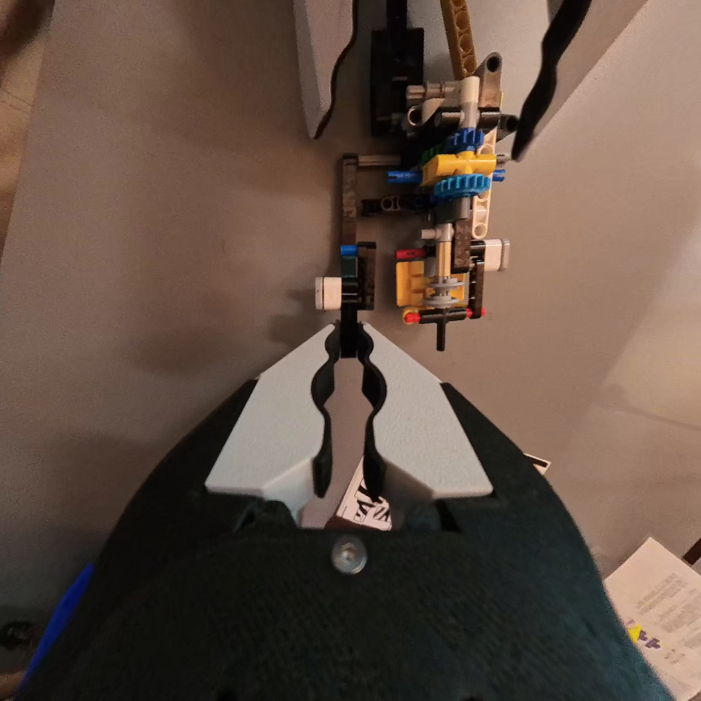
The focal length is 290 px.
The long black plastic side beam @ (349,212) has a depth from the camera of 15.9 centimeters.
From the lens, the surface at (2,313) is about 16.3 centimeters away.
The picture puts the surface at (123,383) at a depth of 18.2 centimeters.
